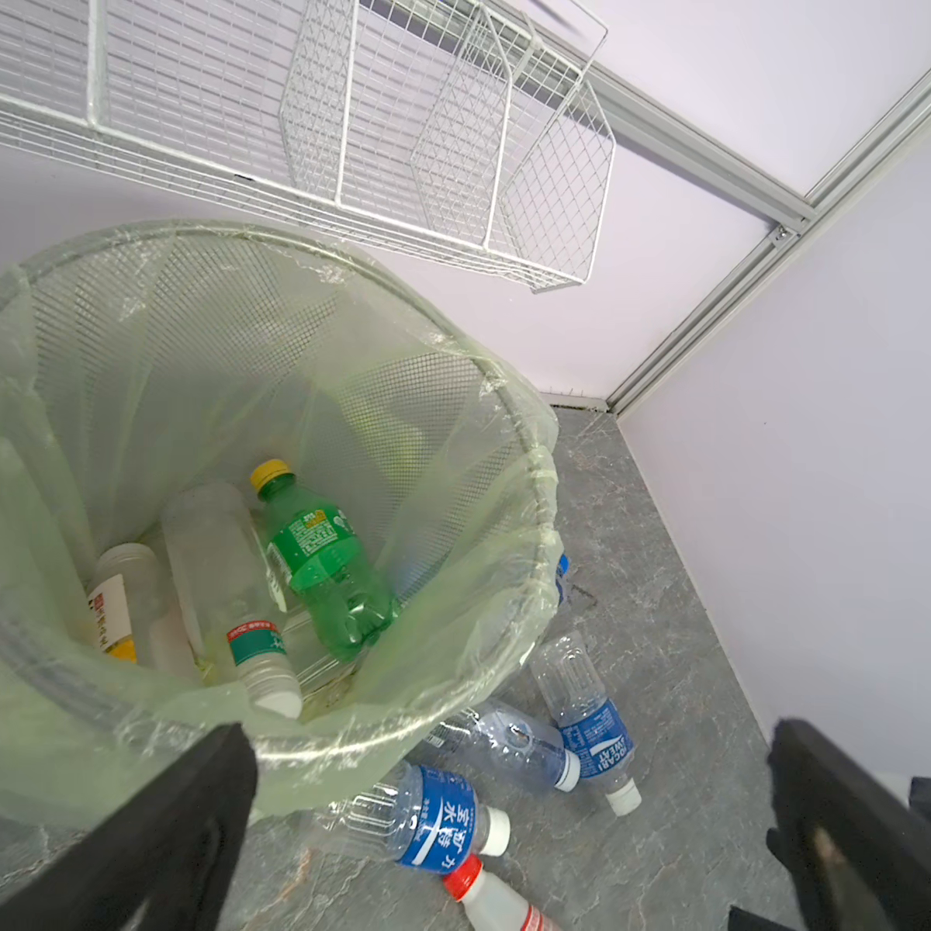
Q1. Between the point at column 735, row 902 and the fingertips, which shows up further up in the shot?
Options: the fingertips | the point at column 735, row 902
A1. the fingertips

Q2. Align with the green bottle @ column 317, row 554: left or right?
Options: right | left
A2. left

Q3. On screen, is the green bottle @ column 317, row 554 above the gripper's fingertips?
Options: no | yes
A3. yes

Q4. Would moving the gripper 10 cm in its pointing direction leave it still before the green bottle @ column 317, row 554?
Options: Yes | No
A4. Yes

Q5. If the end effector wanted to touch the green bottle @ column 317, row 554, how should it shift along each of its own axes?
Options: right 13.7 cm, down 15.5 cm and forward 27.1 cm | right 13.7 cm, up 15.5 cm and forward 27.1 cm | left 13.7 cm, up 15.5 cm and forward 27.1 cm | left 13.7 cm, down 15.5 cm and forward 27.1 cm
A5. left 13.7 cm, down 15.5 cm and forward 27.1 cm

